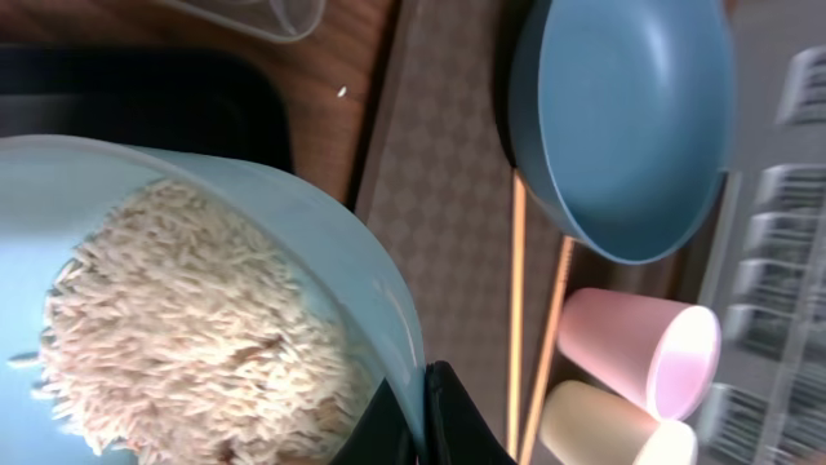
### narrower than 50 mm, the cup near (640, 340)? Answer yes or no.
no

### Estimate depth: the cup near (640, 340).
Somewhere near 25 cm.

